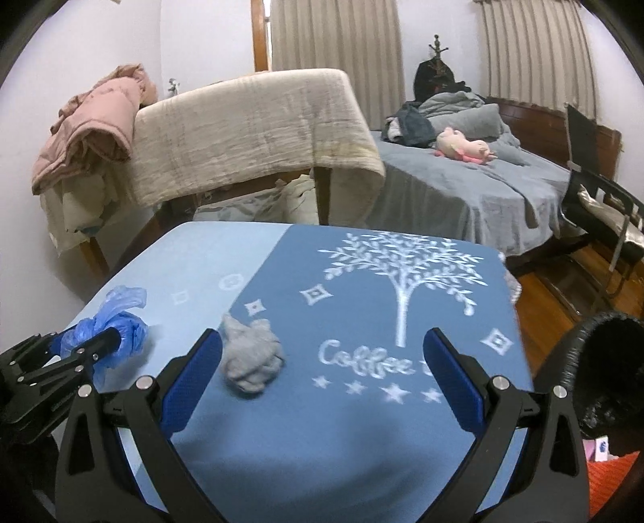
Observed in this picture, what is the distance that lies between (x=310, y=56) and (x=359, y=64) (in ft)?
1.737

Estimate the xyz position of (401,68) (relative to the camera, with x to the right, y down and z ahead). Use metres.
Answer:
(0.873, -2.192, 2.035)

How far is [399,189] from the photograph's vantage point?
992mm

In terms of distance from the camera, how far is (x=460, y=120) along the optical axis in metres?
1.166

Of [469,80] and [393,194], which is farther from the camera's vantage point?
[469,80]

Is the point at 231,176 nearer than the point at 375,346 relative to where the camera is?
No

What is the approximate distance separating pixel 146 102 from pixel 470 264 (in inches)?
35.65

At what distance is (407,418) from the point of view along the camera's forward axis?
5.61 inches

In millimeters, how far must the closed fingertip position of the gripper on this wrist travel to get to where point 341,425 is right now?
78

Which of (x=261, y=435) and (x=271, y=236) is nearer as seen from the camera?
(x=261, y=435)

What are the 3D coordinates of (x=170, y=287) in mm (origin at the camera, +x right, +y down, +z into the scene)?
(-202, 32, 281)

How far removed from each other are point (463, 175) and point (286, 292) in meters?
0.801

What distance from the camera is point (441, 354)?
89 millimetres

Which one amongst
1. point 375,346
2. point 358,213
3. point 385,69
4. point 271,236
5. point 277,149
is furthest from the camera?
point 385,69

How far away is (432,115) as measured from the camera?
1.337m

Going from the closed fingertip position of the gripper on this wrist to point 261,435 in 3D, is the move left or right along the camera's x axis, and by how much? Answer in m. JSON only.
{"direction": "left", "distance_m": 0.045}

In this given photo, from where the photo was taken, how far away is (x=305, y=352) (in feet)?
0.653

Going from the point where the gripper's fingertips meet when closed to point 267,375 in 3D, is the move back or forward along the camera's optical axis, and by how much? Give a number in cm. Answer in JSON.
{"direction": "forward", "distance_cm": 3.2}

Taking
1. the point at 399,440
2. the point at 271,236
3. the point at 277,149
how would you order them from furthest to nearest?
the point at 277,149 > the point at 271,236 > the point at 399,440

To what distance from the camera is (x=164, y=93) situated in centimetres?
158.8

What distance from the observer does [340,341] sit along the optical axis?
0.206m

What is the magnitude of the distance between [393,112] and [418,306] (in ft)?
9.295

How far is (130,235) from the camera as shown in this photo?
4.084 feet

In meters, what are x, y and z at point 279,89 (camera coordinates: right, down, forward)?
(-0.104, -0.417, 0.478)

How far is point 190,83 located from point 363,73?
69.98 inches

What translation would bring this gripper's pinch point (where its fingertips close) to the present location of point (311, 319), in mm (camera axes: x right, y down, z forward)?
(-13, 16, 101)

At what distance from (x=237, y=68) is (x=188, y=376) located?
270.3 centimetres
